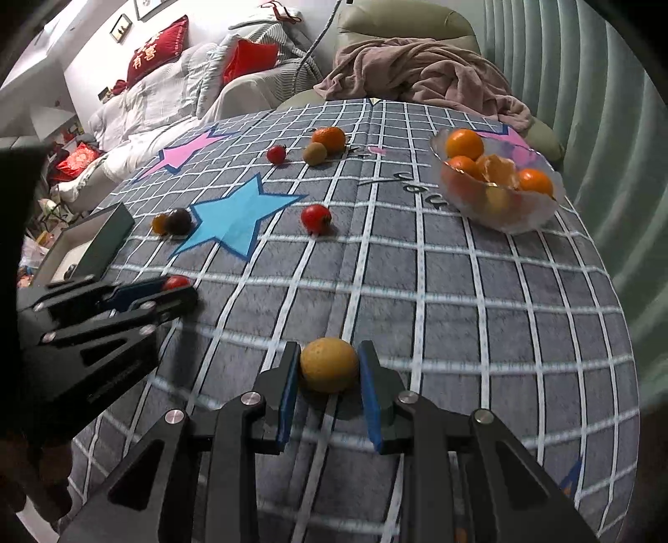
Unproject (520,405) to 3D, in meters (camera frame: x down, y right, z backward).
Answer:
(0.063, 0.102, -0.097)

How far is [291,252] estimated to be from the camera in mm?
181

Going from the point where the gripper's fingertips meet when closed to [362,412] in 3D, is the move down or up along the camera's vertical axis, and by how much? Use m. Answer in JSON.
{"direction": "down", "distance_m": 0.024}

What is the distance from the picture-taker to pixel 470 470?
0.162 ft

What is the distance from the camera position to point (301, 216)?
0.185 meters

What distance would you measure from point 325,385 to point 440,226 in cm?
14.6

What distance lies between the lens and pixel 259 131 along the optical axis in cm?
37.5

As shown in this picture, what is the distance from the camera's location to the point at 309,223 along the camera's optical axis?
0.182 metres

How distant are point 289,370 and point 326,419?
0.126ft

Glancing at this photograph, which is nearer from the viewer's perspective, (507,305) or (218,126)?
(507,305)

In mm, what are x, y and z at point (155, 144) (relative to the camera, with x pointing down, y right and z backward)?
(-720, -883, -943)

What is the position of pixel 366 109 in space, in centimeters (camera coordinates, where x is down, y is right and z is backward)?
(-32.0, 7.0, -38.2)

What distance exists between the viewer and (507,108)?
51.5 centimetres

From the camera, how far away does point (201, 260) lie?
18.8cm

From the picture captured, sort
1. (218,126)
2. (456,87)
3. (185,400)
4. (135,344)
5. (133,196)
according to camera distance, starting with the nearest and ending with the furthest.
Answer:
(135,344)
(185,400)
(133,196)
(218,126)
(456,87)

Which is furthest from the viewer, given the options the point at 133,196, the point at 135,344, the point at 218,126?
the point at 218,126

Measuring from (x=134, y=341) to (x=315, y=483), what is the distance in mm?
101

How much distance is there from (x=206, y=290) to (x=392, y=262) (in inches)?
5.12

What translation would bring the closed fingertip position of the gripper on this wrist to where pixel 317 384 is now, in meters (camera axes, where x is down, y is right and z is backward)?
(0.006, -0.006, 0.024)

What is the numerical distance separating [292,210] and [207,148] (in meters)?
0.309

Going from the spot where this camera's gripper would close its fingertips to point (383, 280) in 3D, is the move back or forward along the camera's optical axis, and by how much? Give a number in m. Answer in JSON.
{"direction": "forward", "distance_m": 0.026}

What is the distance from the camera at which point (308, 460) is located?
0.326 ft

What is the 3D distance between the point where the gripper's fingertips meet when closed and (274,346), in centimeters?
3.2

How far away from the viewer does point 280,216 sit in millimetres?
209

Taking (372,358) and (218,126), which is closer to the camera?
(372,358)

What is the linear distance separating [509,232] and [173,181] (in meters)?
0.414
